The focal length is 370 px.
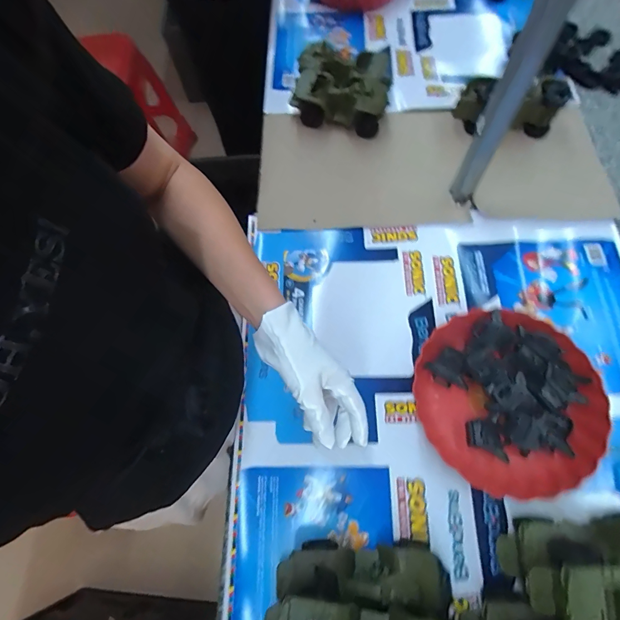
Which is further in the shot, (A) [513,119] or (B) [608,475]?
(A) [513,119]

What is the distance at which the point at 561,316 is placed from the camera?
57.9cm

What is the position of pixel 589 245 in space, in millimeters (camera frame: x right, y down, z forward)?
(458, -106, 607)

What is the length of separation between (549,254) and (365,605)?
566 millimetres

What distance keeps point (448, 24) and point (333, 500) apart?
992mm

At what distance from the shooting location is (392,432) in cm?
52.4

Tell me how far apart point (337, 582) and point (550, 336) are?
412 mm

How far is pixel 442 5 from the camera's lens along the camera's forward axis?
840mm

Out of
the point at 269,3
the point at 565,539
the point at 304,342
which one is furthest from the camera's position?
the point at 269,3

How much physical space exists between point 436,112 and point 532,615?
2.563 feet

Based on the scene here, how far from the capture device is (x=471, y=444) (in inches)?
19.91

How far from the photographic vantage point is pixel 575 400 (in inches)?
19.76

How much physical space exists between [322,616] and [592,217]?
0.739 metres

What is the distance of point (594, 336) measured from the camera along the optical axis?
56.4cm

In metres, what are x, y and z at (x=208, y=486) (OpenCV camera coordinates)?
(-0.127, 0.220, 0.461)

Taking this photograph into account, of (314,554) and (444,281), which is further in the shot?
(444,281)

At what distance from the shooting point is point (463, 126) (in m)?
0.708

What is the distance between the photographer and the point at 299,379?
0.336m

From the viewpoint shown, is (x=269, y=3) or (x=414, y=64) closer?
(x=414, y=64)

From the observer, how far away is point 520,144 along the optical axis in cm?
70.1

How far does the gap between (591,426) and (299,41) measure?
92.2cm

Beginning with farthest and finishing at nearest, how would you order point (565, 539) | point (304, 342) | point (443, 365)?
point (443, 365) → point (565, 539) → point (304, 342)

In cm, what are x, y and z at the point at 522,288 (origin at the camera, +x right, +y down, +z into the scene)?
(34.1, -3.5, 59.4)
